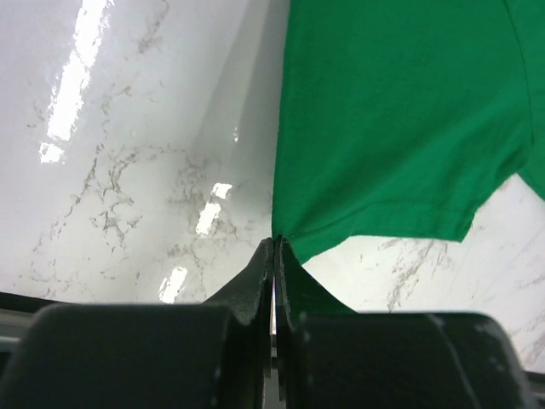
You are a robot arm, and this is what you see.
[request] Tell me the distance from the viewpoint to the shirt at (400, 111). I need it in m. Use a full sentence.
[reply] The camera is separated from the shirt at (400, 111) by 0.176 m.
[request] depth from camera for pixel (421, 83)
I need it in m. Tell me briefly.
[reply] Pixel (421, 83) has a depth from the camera of 0.172 m.
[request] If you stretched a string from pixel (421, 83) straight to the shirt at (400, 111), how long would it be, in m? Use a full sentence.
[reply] A string stretched from pixel (421, 83) to the shirt at (400, 111) would measure 0.017 m.
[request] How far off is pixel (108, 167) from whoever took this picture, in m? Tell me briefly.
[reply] Looking through the camera, pixel (108, 167) is about 0.151 m away.
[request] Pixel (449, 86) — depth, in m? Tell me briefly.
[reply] The picture puts pixel (449, 86) at a depth of 0.177 m.
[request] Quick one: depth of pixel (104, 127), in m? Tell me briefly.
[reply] Along the camera's viewing axis, pixel (104, 127) is 0.142 m out.
